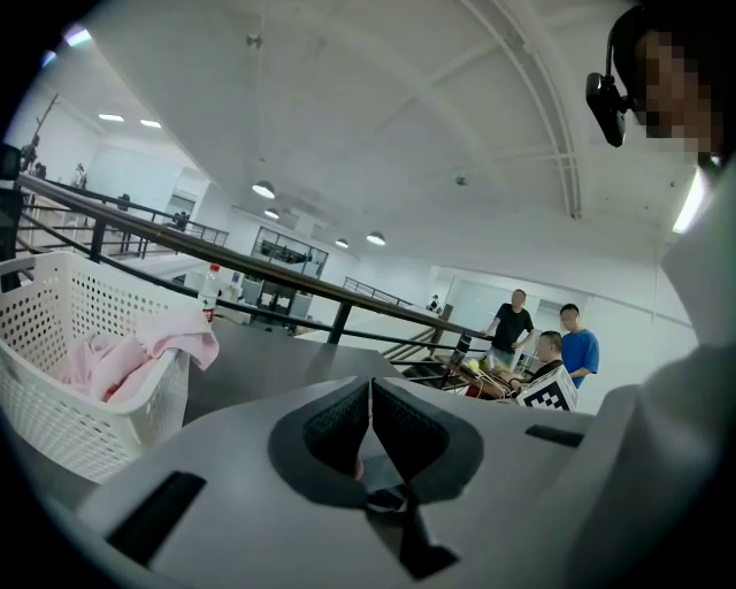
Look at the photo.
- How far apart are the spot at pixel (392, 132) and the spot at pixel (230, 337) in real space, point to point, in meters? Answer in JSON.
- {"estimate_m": 3.55}
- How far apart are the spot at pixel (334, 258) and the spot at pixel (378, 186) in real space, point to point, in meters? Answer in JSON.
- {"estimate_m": 3.25}
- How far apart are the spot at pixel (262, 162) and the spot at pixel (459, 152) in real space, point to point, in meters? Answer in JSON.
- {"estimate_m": 4.68}
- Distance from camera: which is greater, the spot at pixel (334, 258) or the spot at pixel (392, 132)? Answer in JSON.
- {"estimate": "spot at pixel (334, 258)"}
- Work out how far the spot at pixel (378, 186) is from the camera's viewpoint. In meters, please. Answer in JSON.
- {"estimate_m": 3.91}
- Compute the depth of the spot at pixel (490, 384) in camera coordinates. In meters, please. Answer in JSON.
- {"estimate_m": 1.01}
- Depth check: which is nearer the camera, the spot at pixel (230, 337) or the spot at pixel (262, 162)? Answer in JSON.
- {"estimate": "spot at pixel (230, 337)"}
